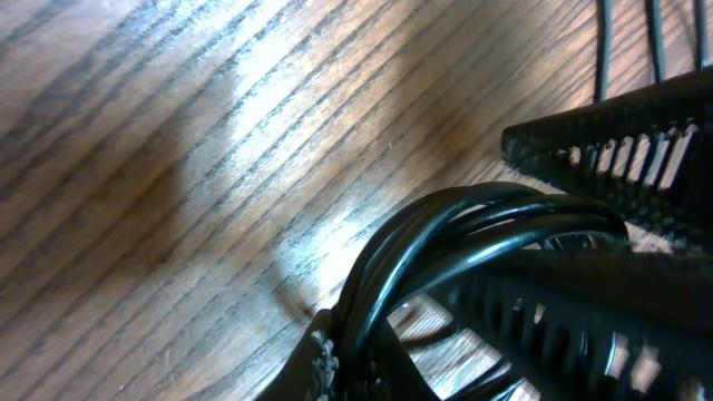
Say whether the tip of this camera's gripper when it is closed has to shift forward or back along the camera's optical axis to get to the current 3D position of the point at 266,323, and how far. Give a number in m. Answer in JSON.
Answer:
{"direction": "forward", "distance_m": 0.025}

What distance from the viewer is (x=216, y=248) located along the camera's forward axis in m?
0.106

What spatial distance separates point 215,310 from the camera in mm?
110

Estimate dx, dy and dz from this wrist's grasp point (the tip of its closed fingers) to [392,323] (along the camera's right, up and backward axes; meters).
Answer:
(0.015, -0.016, -0.053)

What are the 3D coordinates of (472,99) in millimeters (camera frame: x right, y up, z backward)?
(44, 39, -139)

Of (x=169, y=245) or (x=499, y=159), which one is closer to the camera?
(x=169, y=245)

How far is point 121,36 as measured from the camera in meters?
0.083

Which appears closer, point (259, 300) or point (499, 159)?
point (259, 300)

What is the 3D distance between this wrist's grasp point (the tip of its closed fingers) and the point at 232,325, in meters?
0.044

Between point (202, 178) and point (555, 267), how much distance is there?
90 millimetres

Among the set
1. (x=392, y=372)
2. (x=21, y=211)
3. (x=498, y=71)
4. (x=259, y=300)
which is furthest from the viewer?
(x=498, y=71)

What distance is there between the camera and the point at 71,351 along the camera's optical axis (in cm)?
9.4

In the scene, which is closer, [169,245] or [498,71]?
[169,245]

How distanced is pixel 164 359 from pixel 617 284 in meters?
0.117

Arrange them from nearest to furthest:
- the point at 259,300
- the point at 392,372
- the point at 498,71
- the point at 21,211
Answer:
1. the point at 392,372
2. the point at 21,211
3. the point at 259,300
4. the point at 498,71

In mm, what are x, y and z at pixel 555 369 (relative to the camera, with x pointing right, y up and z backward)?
(46, -39, -83)

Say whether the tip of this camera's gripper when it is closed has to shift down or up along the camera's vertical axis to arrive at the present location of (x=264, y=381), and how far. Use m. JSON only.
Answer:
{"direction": "down", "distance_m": 0.029}

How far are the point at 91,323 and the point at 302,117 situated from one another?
8.0cm

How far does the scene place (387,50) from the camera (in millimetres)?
116

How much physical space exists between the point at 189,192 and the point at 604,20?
19.1cm

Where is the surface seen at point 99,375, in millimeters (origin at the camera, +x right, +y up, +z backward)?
(-71, -48, -99)

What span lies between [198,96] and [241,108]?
0.011 m

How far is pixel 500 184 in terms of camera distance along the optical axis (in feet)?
0.308

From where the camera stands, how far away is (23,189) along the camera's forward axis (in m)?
0.082

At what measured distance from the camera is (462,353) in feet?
0.578

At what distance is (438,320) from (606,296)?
104 mm

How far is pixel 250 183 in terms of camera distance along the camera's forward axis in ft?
0.347
